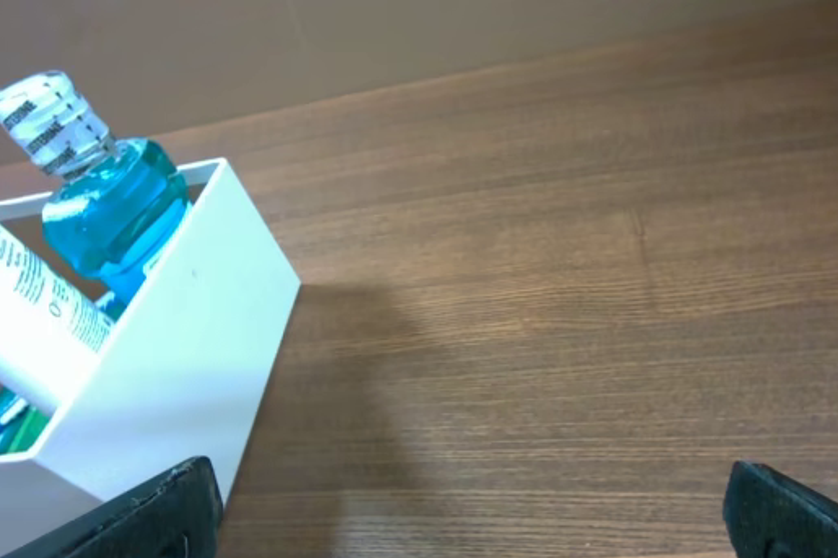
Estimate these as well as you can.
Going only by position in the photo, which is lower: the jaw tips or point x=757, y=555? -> Point x=757, y=555.
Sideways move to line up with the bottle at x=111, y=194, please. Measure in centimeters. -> Left: 16.5 centimetres.
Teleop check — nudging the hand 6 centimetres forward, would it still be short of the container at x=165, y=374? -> Yes.
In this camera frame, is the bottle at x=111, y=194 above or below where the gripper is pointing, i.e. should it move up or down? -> Up.
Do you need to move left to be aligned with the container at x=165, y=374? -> Yes.
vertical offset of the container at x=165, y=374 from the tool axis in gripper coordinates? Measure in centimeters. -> Down: 5.7 centimetres.
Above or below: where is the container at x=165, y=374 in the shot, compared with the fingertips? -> Above.
